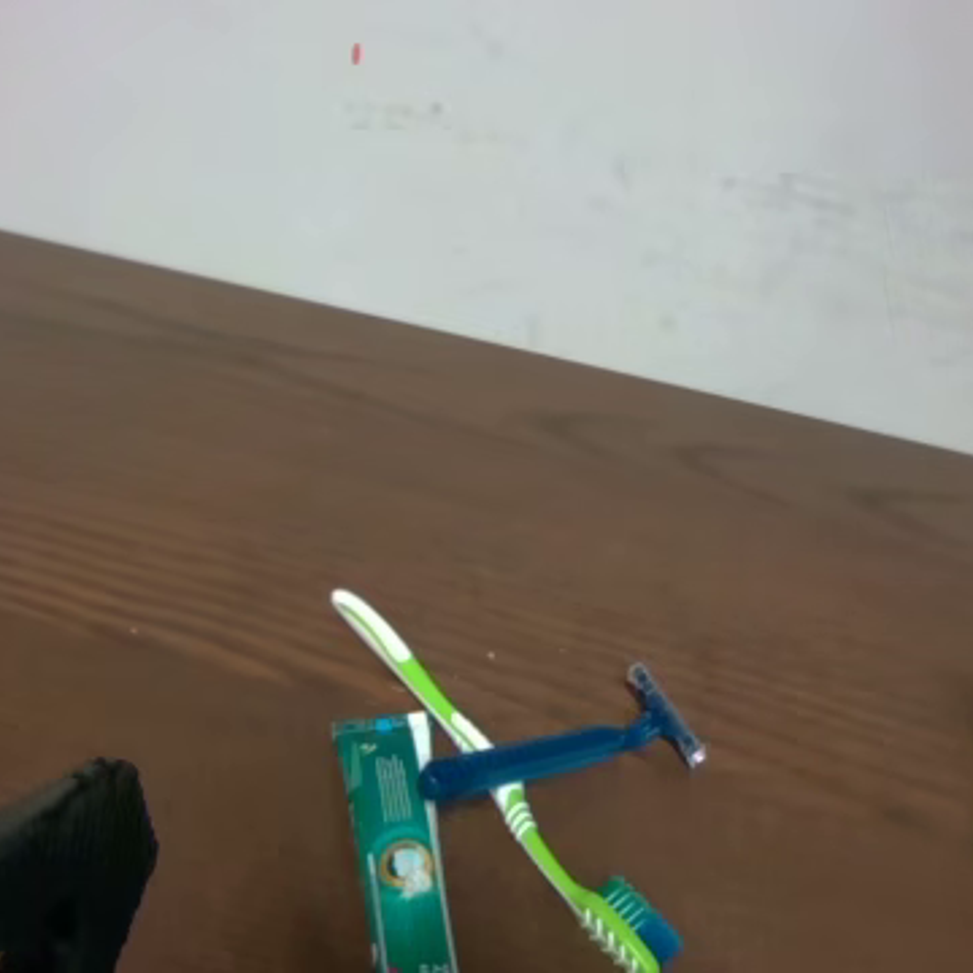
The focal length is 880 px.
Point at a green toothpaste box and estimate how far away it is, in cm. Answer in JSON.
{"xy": [379, 744], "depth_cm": 29.2}
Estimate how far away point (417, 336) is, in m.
0.608
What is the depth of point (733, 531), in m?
0.472
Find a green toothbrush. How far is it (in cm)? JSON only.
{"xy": [620, 920], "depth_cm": 25.7}
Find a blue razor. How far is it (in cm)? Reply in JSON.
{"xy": [468, 774], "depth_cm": 28.5}
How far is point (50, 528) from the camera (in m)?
0.370
